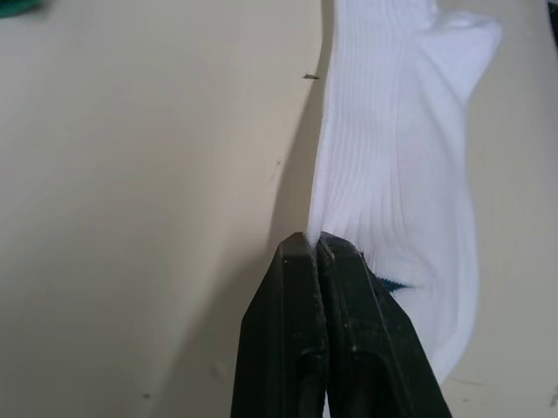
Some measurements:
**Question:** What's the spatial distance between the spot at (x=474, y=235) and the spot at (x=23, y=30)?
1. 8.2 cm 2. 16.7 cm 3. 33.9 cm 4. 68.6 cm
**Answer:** 2

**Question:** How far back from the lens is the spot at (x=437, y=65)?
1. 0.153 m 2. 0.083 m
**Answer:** 1

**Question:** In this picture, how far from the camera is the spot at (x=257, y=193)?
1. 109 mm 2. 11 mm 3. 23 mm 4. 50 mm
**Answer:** 1

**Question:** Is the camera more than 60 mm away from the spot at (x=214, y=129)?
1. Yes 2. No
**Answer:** 1

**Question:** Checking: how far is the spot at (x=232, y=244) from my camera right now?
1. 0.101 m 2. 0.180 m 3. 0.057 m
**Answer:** 1

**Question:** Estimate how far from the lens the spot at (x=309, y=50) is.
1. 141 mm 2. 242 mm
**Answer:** 1

